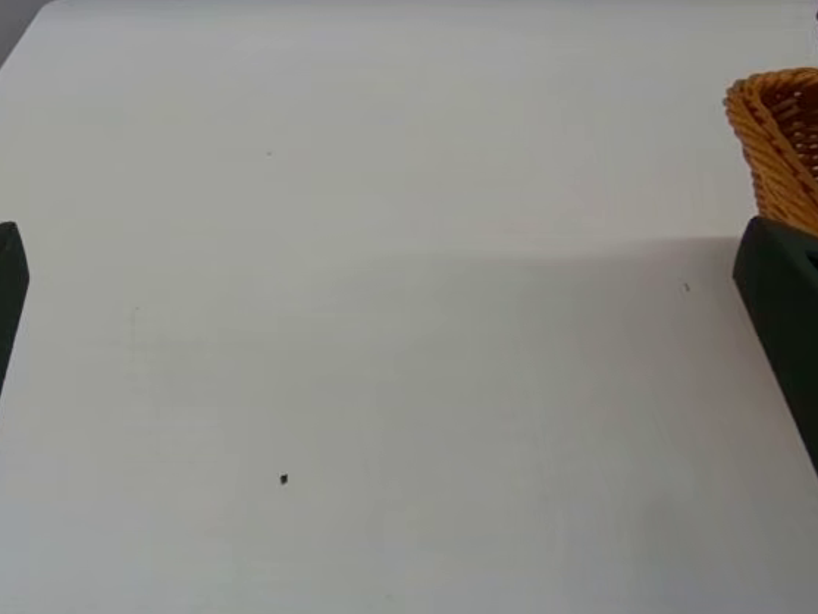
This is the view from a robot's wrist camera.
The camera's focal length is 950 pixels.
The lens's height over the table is 290 mm.
